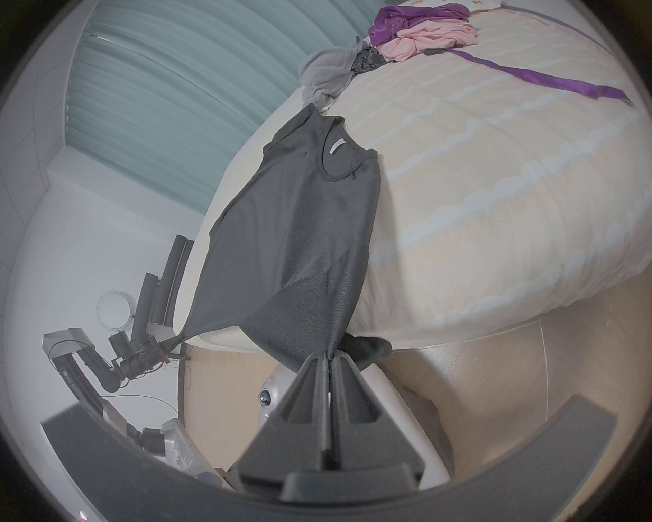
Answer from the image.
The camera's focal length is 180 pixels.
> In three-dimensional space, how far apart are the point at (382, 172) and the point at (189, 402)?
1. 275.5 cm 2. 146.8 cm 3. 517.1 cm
1.
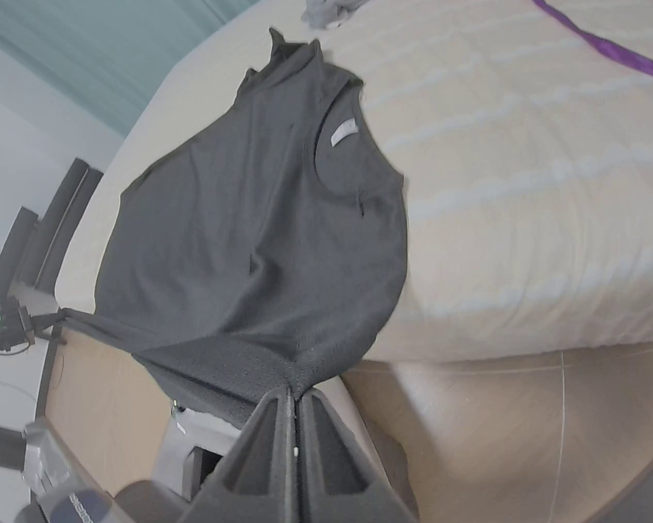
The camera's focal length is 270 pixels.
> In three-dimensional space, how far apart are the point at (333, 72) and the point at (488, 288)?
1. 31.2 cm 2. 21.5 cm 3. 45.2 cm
1.
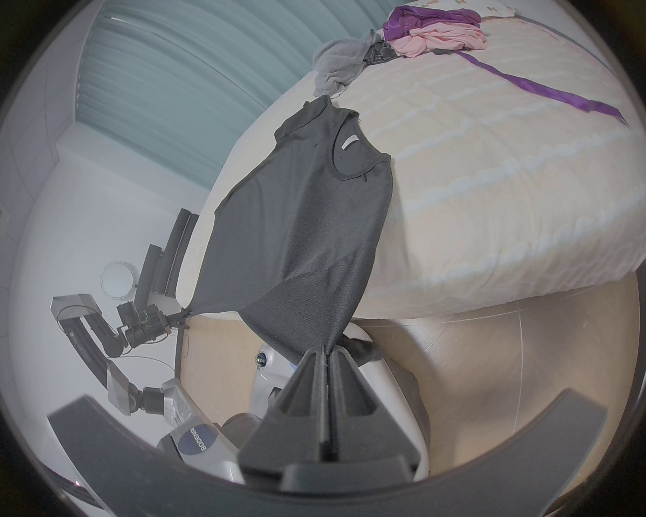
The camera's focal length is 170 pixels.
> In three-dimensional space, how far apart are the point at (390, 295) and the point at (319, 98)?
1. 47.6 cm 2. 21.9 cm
1.
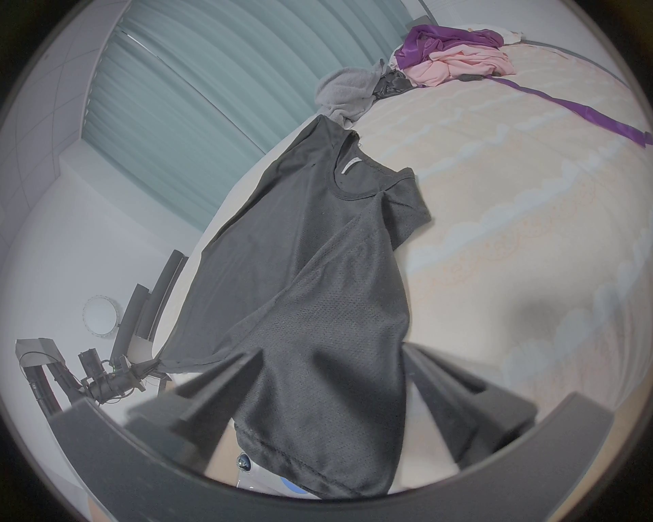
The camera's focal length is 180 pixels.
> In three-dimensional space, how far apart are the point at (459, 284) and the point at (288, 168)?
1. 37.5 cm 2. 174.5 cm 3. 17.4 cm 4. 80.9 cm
1.
